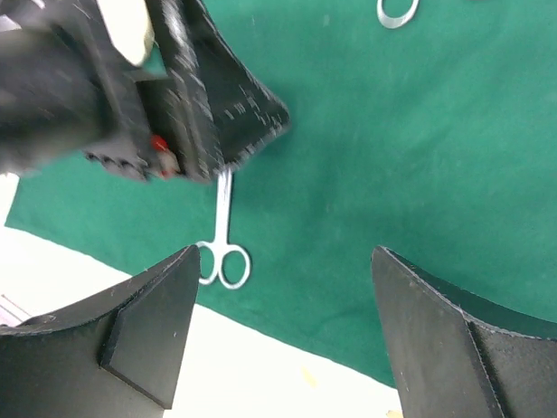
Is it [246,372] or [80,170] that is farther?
[80,170]

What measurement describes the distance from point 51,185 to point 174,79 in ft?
1.066

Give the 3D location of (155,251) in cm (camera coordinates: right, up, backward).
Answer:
(-10.5, -3.7, -30.4)

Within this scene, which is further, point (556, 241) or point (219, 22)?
point (219, 22)

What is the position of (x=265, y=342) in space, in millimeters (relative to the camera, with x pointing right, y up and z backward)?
(-9, -92, -244)

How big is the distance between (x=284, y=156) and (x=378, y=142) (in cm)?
6.4

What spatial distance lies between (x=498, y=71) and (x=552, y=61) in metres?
0.022

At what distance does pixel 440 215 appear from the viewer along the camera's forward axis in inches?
7.48

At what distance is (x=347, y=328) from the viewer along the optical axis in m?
0.214

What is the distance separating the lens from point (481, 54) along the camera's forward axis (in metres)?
0.184

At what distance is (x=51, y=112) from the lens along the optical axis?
14.2 cm

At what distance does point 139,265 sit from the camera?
12.33 inches

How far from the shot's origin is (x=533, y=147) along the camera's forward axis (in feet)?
0.557

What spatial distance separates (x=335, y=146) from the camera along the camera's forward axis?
22.4 centimetres

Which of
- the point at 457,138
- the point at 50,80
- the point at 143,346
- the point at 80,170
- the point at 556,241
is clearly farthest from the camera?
the point at 80,170

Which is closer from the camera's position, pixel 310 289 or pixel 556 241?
pixel 556 241

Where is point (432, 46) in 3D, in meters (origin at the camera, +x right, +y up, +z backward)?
(0.087, 0.091, -0.197)

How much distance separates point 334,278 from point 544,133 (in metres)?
0.134

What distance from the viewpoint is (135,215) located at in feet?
1.049

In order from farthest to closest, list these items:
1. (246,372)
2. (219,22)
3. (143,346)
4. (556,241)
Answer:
(219,22), (246,372), (556,241), (143,346)

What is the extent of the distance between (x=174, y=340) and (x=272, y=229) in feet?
0.441

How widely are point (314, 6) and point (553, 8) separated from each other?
0.135m

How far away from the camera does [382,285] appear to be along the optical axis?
0.133 metres
